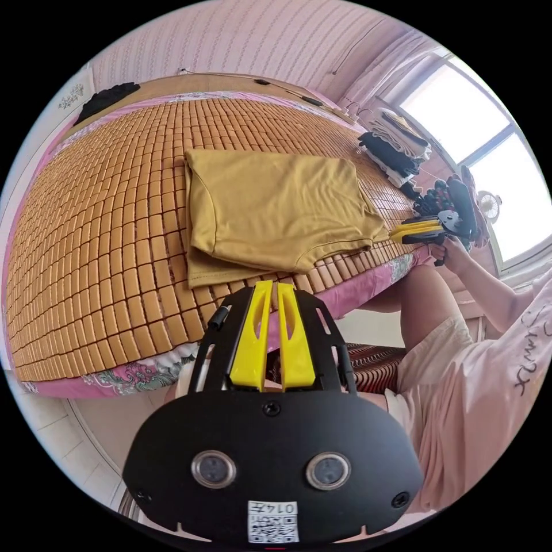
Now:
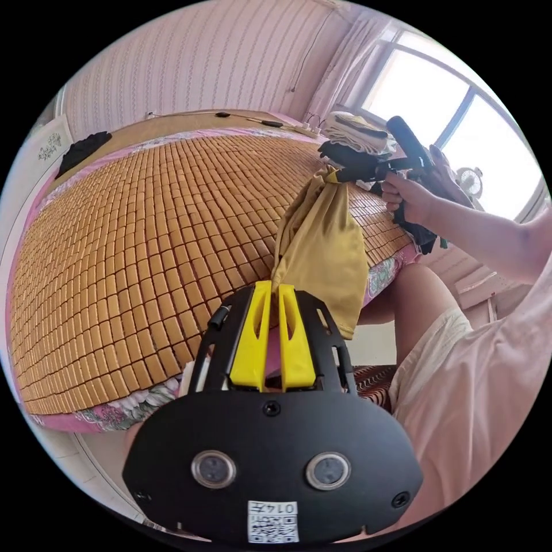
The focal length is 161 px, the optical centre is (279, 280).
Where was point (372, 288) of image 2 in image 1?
[394, 275]
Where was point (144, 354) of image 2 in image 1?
[195, 303]
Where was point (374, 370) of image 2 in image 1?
[380, 349]
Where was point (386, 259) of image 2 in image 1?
[406, 253]
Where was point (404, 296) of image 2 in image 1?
[414, 290]
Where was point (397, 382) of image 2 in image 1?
[403, 359]
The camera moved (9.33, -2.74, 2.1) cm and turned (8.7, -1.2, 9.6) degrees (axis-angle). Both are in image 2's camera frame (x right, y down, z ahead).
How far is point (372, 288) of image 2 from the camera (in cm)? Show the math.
Match in image 1: (394, 275)
Lens distortion: too large to triangulate
Estimated depth ≈ 35.9 cm
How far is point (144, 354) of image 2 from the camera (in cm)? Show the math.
Match in image 1: (195, 303)
Lens distortion: too large to triangulate
Estimated depth ≈ 16.4 cm
